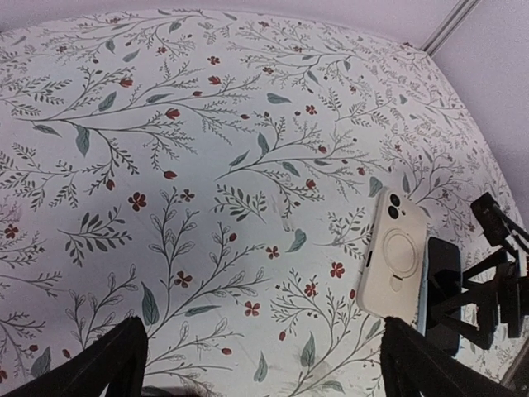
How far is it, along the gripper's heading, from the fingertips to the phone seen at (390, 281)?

About 13.7 cm.

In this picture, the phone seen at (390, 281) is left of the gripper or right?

Hmm, right.

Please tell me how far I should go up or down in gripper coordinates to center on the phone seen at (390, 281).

Move 10.8 cm down.

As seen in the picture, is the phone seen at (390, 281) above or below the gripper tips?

In the picture, the phone seen at (390, 281) is above the gripper tips.

